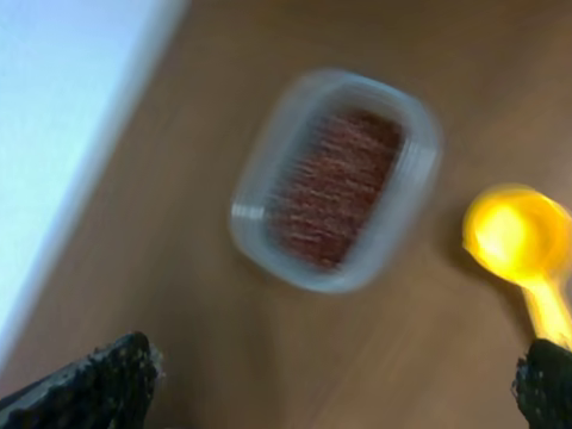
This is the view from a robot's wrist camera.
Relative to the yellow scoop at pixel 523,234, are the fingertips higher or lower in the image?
lower
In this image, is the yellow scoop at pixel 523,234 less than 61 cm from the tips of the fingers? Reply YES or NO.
YES
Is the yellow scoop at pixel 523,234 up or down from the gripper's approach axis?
down
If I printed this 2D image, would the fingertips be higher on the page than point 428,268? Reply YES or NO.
NO
